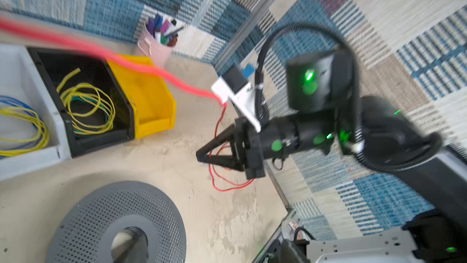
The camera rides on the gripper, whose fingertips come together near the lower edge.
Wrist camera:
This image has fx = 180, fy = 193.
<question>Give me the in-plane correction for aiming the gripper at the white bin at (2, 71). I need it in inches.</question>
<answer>13.5 inches to the left / 2.4 inches up.</answer>
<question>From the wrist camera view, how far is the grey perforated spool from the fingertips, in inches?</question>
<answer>10.1 inches.</answer>
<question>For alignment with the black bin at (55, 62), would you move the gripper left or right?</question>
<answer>Left.</answer>
